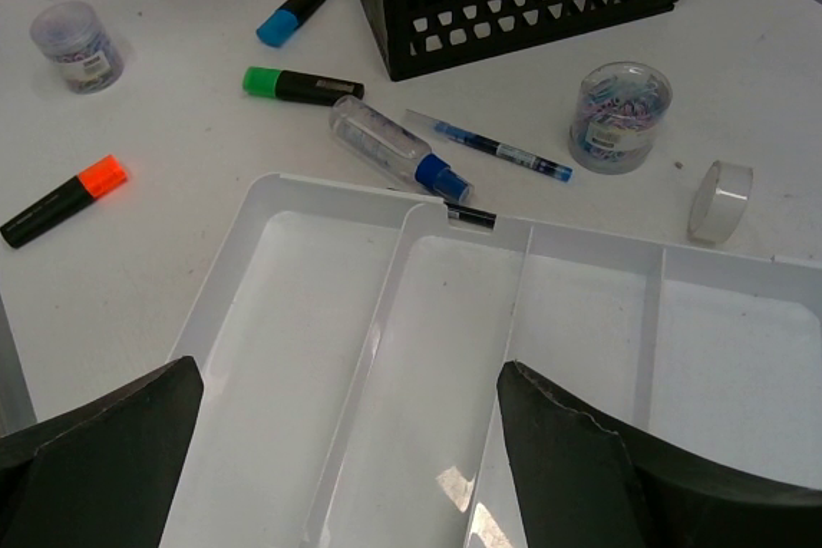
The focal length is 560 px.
Looking at the image, is the orange highlighter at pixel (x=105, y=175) situated on the gripper's left or right?
Answer: The answer is left.
Looking at the image, is the blue marker at pixel (x=459, y=135) situated on the gripper's left or right?
Answer: The answer is right.
20 centimetres forward along the gripper axis — would that still leave it short of the orange highlighter? Reply YES or NO.
Answer: YES.
How far sideways must you move the gripper to be aligned with the tray at pixel (x=345, y=515), in cm?
Answer: For the tray at pixel (x=345, y=515): 0.9 centimetres to the left.
how far forward must the claw go to be level with the blue marker at pixel (x=459, y=135)
In cm, please.
Answer: That'd be 30.4 centimetres.
